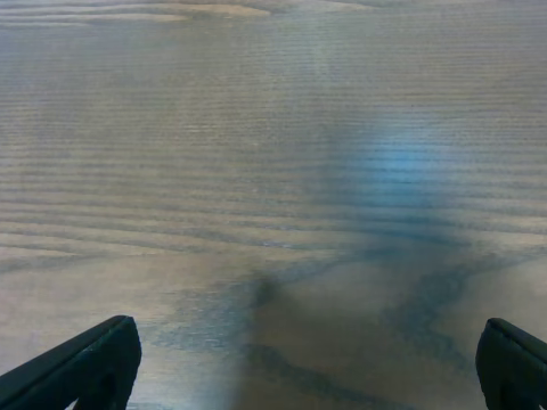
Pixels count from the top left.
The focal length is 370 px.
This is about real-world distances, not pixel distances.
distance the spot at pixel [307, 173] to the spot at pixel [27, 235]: 6.1 inches
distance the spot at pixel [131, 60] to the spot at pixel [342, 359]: 9.1 inches
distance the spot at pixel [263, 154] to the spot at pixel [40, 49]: 7.6 inches
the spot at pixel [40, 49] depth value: 10.9 inches
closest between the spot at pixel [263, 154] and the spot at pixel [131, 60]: the spot at pixel [263, 154]
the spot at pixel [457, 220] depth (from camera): 7.0 inches
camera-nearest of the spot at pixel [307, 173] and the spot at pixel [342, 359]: the spot at pixel [342, 359]
